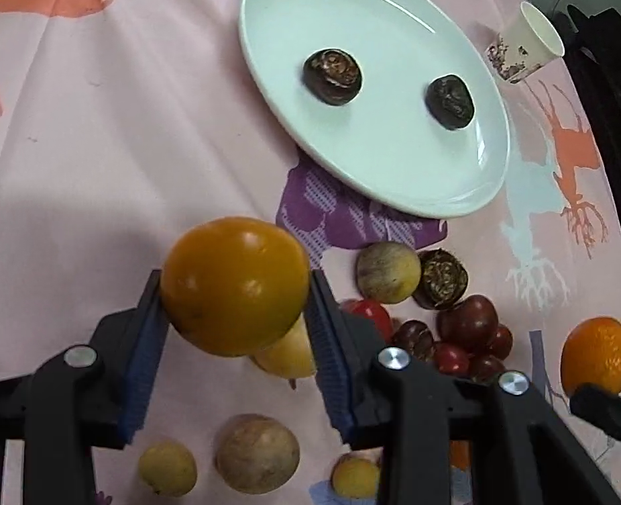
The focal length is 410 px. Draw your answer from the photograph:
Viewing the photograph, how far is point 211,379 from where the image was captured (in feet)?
0.671

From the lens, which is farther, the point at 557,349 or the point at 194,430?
the point at 557,349

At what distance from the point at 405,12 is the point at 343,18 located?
77 millimetres

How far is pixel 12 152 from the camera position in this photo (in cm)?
17.6

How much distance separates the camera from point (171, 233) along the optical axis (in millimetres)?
212

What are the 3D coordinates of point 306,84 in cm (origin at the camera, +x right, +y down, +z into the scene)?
(-0.1, -11.8, 27.5)

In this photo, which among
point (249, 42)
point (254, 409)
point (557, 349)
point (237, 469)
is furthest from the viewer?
point (557, 349)

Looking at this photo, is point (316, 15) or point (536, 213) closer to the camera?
point (316, 15)

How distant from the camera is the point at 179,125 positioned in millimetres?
225

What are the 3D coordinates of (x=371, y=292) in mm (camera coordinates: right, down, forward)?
(37, 24, 246)

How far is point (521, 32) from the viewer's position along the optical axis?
0.348 metres

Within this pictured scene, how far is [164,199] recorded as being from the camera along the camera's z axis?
21.4 cm

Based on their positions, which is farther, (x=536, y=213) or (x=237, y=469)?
(x=536, y=213)

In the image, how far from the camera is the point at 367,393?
0.079 m

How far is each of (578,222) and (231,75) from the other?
0.401 meters

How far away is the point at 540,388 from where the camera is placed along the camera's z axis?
320mm

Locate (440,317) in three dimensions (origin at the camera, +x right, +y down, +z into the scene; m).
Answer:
(0.093, 0.048, 0.282)

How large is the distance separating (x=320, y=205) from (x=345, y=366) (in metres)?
0.184

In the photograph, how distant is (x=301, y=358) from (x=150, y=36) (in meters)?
0.222

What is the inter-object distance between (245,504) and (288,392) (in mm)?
70

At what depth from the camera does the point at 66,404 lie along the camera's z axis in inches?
2.42

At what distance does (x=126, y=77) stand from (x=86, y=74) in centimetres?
2.6

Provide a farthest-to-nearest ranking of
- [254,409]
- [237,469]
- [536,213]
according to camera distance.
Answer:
1. [536,213]
2. [254,409]
3. [237,469]
